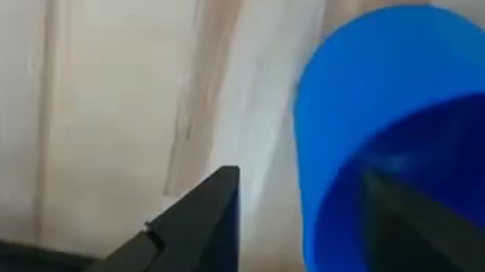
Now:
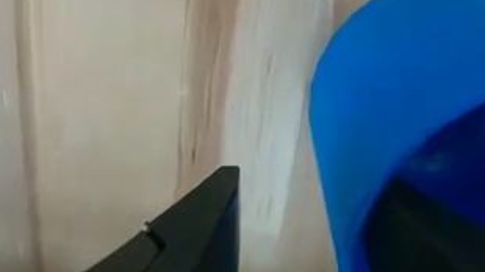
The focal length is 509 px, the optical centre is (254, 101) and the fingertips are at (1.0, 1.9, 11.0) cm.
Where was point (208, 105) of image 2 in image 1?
[206, 91]
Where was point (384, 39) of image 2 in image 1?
[359, 51]
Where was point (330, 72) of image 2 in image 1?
[315, 76]
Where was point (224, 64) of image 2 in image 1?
[223, 58]
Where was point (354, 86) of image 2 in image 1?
[330, 86]
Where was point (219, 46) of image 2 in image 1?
[221, 42]
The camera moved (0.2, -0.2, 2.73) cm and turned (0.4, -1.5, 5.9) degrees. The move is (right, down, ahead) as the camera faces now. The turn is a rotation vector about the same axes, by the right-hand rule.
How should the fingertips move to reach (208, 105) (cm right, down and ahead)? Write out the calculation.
Match in image 1: (206, 91)
Lens distortion: small
Without the rotation = (206, 91) rotated by (-0.4, 1.5, -5.9) degrees = (219, 99)
Shift in x = 219 - 208 = 11 px
Pixels from centre = 219 - 254 = -35 px
Depth = (focal length * move right - pixels from centre * move ahead) / shift = (509 * 0.2 - (-35) * 2.73) / 11 = (101.8 - (-95.55)) / 11 = 197.35 / 11 = 17.9 cm
Right of the camera = (x - centre x) * depth / focal length = (208 - 254) * 17.9 / 509 = -1.6 cm
Down from the camera = (y - centre y) * depth / focal length = (105 - 101) * 17.9 / 509 = 0.1 cm
From the fingertips = (right, down, depth) - fingertips = (-1.6, 0.1, 17.9) - (1.0, 1.9, 11.0) = (-2.6, -1.8, 6.9) cm
Between the fingers? no
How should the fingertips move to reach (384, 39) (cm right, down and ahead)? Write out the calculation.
Match in image 1: (359, 51)
Lens distortion: small
Without the rotation = (359, 51) rotated by (-0.4, 1.5, -5.9) degrees = (367, 43)
Shift in x = 367 - 384 = -17 px
Pixels from centre = 367 - 254 = 113 px
Depth = (focal length * move right - pixels from centre * move ahead) / shift = (509 * 0.2 - 113 * 2.73) / (-17) = (101.8 - 308.49) / (-17) = -206.69 / (-17) = 12.2 cm
Right of the camera = (x - centre x) * depth / focal length = (384 - 254) * 12.2 / 509 = 3.1 cm
Down from the camera = (y - centre y) * depth / focal length = (39 - 101) * 12.2 / 509 = -1.5 cm
From the fingertips = (right, down, depth) - fingertips = (3.1, -1.5, 12.2) - (1.0, 1.9, 11.0) = (2.1, -3.4, 1.2) cm
Between the fingers? no
